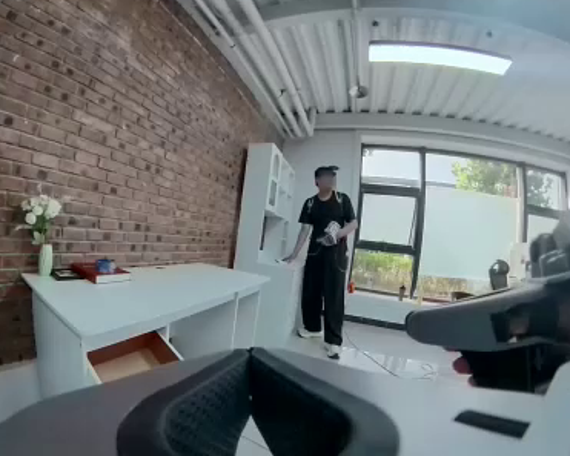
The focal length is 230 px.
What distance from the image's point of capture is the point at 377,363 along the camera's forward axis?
1.865 metres

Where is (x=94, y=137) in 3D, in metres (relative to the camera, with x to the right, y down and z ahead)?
(-0.848, -0.435, 0.813)

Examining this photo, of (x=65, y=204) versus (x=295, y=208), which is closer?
(x=65, y=204)

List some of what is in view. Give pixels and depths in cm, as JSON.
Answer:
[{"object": "open drawer", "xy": [135, 352], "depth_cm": 64.2}]

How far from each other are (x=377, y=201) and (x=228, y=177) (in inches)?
90.85

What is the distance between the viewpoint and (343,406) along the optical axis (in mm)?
61

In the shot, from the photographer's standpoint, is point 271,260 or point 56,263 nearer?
point 56,263

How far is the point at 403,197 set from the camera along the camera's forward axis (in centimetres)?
330.2

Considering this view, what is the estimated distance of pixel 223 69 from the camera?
174.0 centimetres

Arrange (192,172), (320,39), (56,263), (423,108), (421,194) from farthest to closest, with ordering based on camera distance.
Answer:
(421,194), (423,108), (320,39), (192,172), (56,263)

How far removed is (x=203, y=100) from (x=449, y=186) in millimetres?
3453

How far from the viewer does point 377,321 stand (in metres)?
2.901

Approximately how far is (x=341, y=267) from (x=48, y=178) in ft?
7.088

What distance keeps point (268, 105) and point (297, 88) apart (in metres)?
0.432

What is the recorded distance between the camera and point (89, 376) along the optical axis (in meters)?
0.394

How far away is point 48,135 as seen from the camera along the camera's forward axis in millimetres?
607

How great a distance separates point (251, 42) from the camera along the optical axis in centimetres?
157.8

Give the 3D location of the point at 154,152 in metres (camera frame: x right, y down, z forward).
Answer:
(-0.739, -0.449, 1.179)
